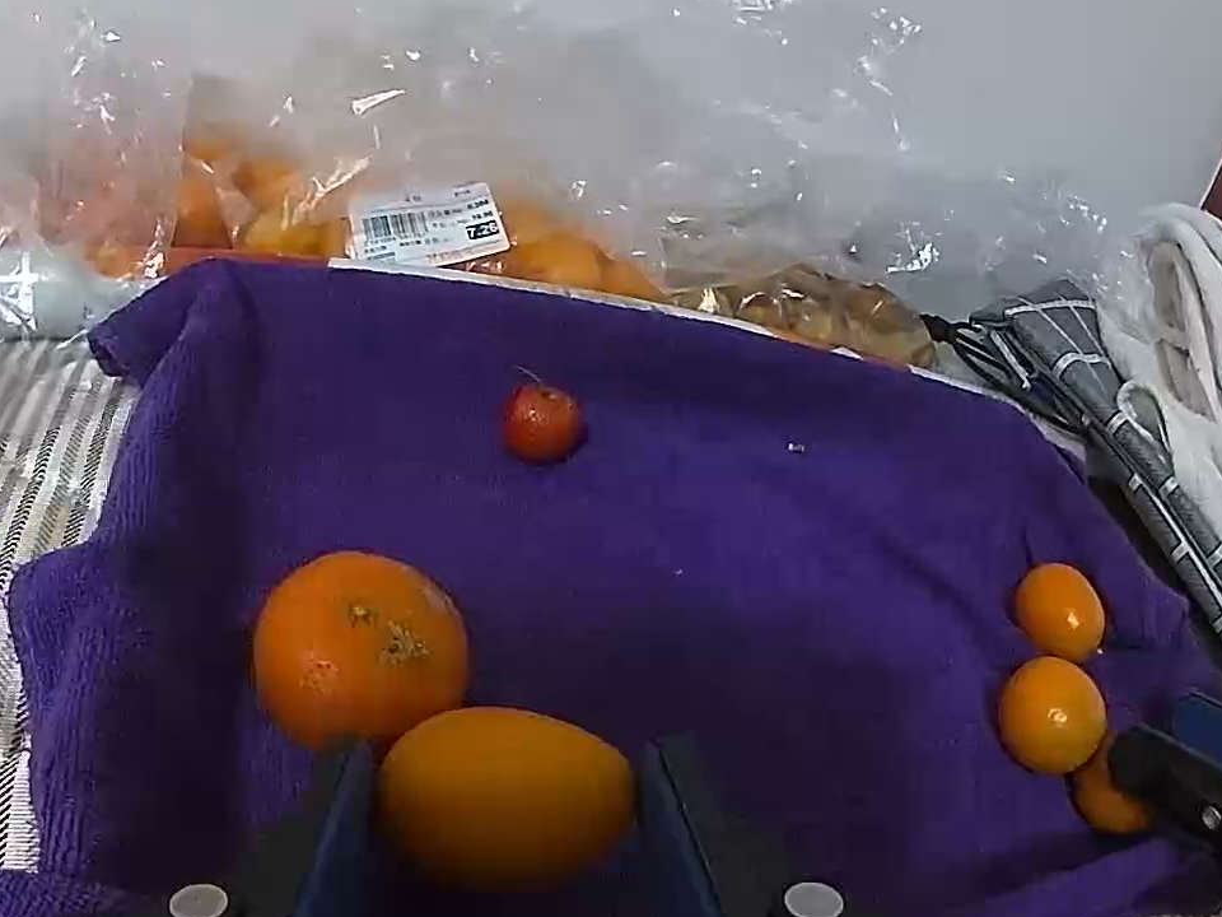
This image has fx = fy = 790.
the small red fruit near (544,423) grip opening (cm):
2.4
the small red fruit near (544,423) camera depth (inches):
8.7
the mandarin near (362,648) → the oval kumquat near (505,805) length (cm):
4.2
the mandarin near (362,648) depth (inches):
5.2
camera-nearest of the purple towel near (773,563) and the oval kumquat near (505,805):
oval kumquat
